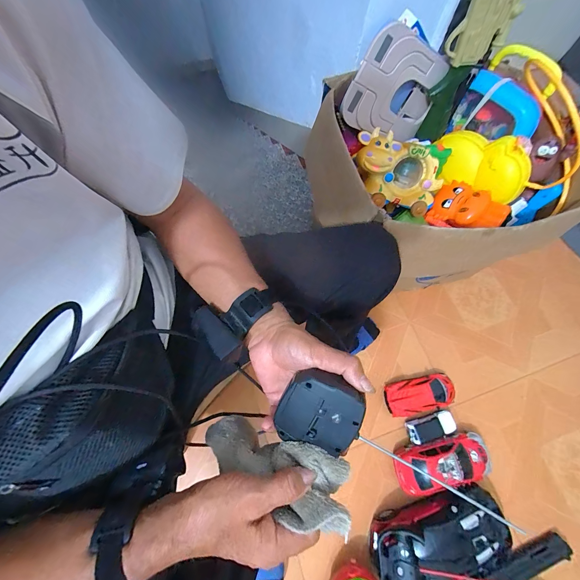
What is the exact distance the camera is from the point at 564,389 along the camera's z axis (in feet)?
2.474

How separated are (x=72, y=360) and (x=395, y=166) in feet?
2.088

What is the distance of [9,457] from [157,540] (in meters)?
0.131

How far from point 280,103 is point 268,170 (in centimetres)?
28.0

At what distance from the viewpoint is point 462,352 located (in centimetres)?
79.9

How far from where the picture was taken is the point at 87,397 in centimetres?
24.6

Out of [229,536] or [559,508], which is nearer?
[229,536]

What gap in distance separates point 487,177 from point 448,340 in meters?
0.454

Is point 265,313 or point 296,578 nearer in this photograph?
point 265,313

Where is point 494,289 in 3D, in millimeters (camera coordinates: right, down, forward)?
(649, -2, 859)

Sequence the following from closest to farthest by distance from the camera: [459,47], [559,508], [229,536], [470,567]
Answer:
[229,536] < [459,47] < [470,567] < [559,508]

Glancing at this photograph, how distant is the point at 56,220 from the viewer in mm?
219

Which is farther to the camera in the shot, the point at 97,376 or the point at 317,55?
the point at 317,55

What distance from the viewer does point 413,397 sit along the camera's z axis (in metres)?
0.710

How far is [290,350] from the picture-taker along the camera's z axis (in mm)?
290

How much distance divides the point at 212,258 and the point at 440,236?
0.372 metres

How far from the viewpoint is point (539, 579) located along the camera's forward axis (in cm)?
61.5

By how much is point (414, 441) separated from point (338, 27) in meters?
1.013

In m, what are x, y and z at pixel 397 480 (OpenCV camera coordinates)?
(0.256, 0.455, 0.662)

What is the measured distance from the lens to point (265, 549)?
0.233 metres

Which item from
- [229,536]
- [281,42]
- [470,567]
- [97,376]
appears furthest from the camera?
[281,42]

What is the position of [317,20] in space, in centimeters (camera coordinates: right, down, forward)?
(7.2, -69.5, 69.2)

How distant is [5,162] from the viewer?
0.172m
